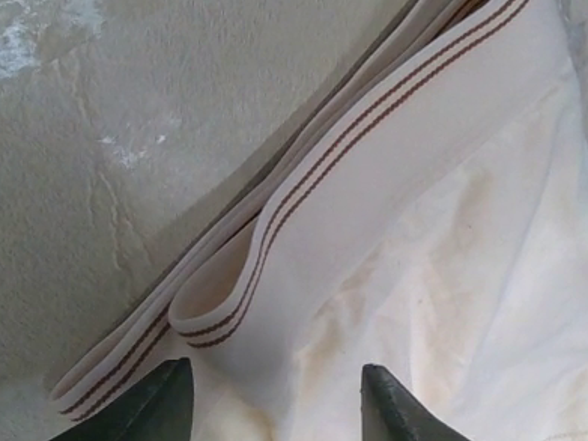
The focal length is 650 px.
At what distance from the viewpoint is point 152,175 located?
14.7 centimetres

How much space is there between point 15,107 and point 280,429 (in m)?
0.114

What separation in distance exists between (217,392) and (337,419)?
4.8 centimetres

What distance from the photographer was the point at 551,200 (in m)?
0.208

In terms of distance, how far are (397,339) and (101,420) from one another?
0.385 ft

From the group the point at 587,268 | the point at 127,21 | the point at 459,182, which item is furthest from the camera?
the point at 587,268

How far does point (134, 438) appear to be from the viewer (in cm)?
9.6

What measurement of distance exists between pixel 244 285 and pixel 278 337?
2.2 centimetres

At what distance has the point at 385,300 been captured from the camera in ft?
0.630

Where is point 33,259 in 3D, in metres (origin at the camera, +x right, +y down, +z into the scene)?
(-0.055, 0.008, 0.138)

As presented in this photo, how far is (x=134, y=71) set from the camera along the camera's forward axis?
138 mm

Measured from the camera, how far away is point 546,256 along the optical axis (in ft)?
0.728

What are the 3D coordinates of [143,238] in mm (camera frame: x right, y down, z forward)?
(-35, 4, 151)

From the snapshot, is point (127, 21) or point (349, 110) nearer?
point (127, 21)

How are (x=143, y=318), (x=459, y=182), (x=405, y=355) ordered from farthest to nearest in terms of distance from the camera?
(x=405, y=355), (x=459, y=182), (x=143, y=318)

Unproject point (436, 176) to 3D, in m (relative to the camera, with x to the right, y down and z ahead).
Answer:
(0.040, -0.012, 0.180)

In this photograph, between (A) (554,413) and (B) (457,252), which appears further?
(A) (554,413)

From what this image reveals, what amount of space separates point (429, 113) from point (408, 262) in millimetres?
46

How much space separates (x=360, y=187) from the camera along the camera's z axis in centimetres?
16.8

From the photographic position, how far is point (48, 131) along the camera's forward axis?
132 mm

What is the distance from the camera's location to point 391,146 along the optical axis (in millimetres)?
168

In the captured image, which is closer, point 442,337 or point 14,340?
point 14,340

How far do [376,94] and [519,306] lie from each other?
11.0 cm
